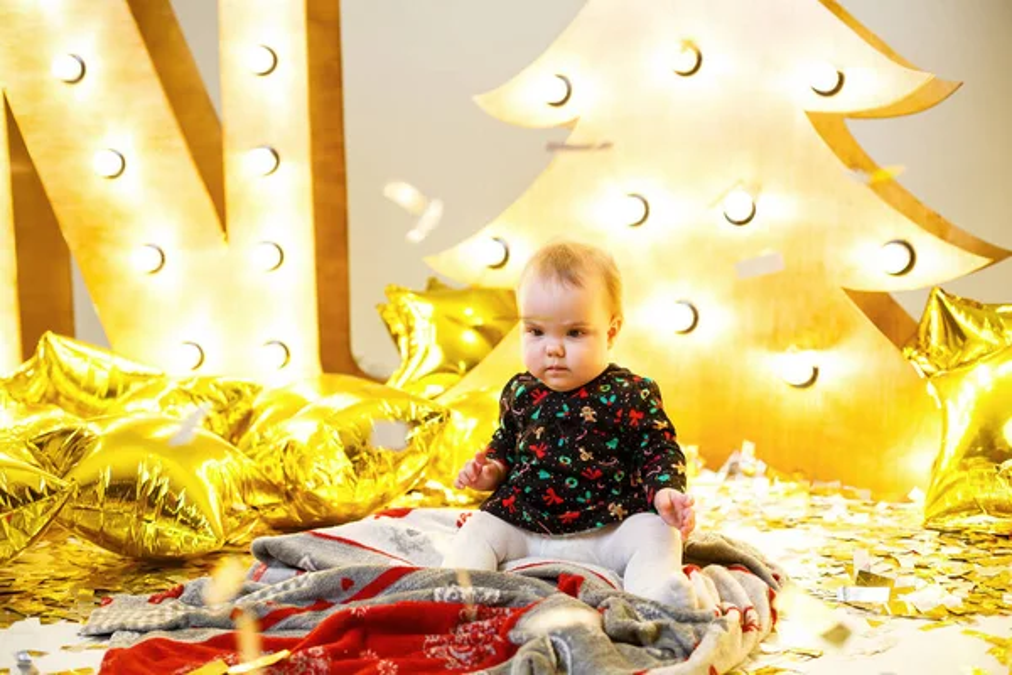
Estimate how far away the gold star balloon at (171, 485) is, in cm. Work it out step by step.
Opposite edges: (69, 493), (262, 494)
Real size ≈ 30.2 cm
Apparent size = √((262 - 69)² + (494 - 493)²) = 193 px
Focal length ≈ 1090 px
Distance from the camera = focal length · real size / apparent size = 1090 · 30.2 / 193 = 170.6 cm
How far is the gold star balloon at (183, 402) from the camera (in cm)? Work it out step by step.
Opposite edges: (116, 402), (247, 426)
Real size ≈ 28.1 cm
Apparent size = √((247 - 116)² + (426 - 402)²) = 133 px
Distance from the camera = focal length · real size / apparent size = 1090 · 28.1 / 133 = 230.3 cm
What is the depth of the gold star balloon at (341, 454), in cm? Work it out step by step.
Opposite edges: (237, 447), (437, 447)
Real size ≈ 36.0 cm
Apparent size = 437 - 237 = 200 px
Distance from the camera = focal length · real size / apparent size = 1090 · 36.0 / 200 = 196.2 cm
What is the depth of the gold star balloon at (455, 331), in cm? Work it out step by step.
Opposite edges: (378, 314), (516, 314)
Real size ≈ 32.9 cm
Apparent size = 516 - 378 = 138 px
Distance from the camera = focal length · real size / apparent size = 1090 · 32.9 / 138 = 259.9 cm
